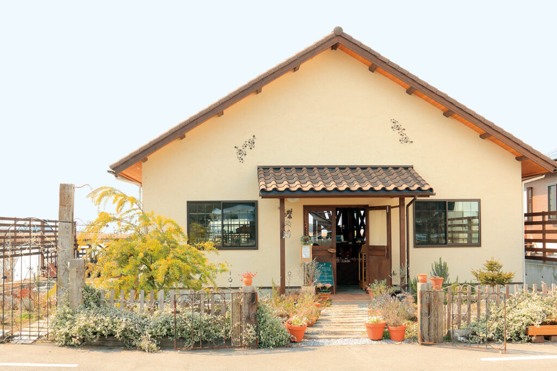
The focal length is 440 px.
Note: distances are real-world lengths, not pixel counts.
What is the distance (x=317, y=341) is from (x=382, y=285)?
278cm

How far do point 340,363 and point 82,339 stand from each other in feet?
15.4

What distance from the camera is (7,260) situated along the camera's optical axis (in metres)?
13.1

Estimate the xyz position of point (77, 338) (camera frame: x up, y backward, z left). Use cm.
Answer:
(-278, -801, 364)

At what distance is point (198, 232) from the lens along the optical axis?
39.5 ft

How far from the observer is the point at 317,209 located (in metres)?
12.5

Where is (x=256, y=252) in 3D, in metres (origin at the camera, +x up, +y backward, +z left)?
(-1.83, -12.06, 0.60)

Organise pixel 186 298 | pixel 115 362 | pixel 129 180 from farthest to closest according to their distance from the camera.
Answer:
pixel 129 180 > pixel 186 298 > pixel 115 362

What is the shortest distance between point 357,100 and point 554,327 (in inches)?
285

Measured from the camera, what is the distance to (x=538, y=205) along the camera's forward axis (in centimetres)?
1909

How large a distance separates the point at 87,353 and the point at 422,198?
9.27 m

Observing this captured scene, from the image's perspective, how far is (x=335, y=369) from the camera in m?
6.95

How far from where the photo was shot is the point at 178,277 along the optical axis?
29.1 feet

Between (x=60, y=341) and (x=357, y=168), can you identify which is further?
(x=357, y=168)

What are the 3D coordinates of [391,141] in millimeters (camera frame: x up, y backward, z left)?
(1251, -12625, -3225)

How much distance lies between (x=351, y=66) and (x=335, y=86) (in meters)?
0.74

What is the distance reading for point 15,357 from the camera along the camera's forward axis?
7.40 m

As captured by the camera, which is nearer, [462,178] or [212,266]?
[212,266]

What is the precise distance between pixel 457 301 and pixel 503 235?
5.24m

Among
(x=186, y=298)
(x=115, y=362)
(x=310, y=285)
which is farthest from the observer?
(x=310, y=285)

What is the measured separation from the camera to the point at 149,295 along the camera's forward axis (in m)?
8.93

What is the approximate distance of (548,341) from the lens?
28.2 feet
